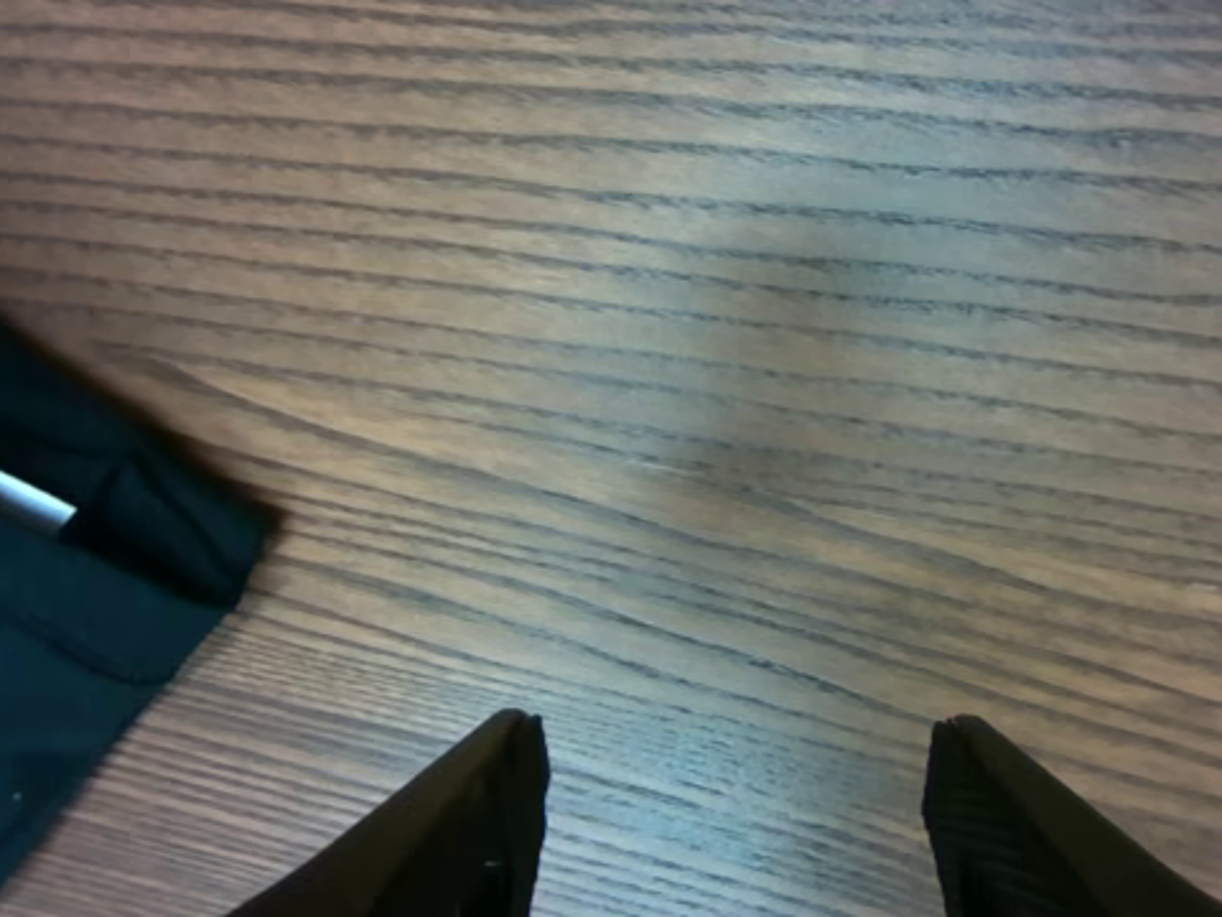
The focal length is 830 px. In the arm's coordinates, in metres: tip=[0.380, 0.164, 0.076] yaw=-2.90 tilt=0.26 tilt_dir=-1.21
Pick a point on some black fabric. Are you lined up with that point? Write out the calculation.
Black fabric: pixel (70, 612)
Spot straight below the gripper: (746, 552)
Gap right in the image ≈ -0.156 m
Gap up in the image ≈ -0.018 m
Image right, in the arm's axes = (cos(yaw), sin(yaw)) = (cos(-2.90), sin(-2.90)) = (-0.971, -0.239)
Image up, in the arm's axes = (-sin(yaw), cos(yaw)) = (0.239, -0.971)
Move = gap right × image right + gap up × image up = -0.156 × (-0.971, -0.239) + (-0.018) × (0.239, -0.971) = (0.147, 0.055) m
New position = tip + move = (0.380, 0.164) + (0.147, 0.055) = (0.527, 0.219) m
Length of the move = √(0.147² + 0.055²) = 0.157 m
Lined up (within 0.02 m)? 0.157 ≥ 0.02, so no
